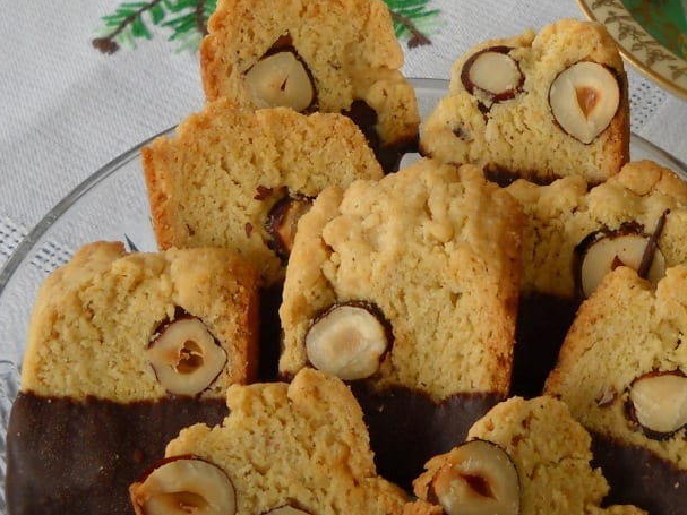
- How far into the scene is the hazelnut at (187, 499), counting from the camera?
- Seen from the camera, the hazelnut at (187, 499) lies at a depth of 0.294 m.
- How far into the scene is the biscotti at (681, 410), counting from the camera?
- Seen from the camera, the biscotti at (681, 410) lies at a depth of 0.309 m.
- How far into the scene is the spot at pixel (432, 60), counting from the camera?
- Seen from the camera, the spot at pixel (432, 60) lies at a depth of 0.421 m.
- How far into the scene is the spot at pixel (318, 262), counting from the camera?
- Seen from the camera, the spot at pixel (318, 262) lies at a depth of 0.316 m.
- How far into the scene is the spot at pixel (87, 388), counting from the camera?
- Seen from the camera, the spot at pixel (87, 388) lies at a depth of 0.312 m.
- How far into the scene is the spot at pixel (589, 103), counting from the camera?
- Seen from the camera, the spot at pixel (589, 103) lies at a depth of 0.341 m.
